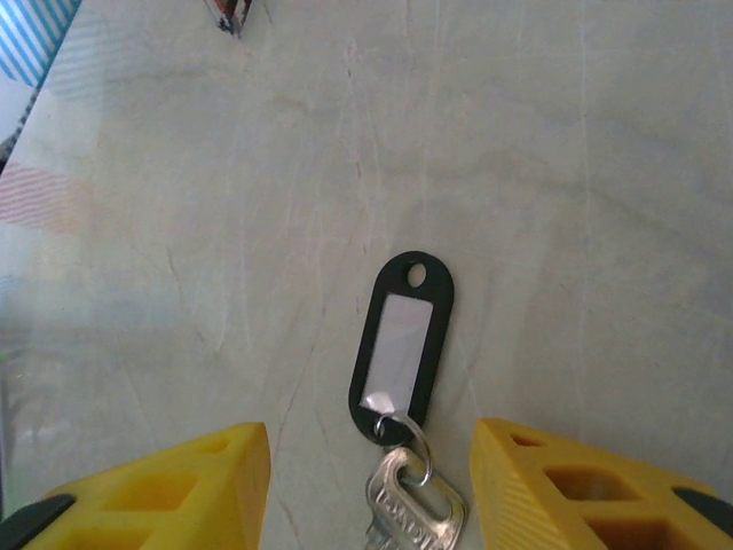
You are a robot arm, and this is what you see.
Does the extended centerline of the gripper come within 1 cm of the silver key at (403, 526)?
no
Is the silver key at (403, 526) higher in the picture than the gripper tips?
no
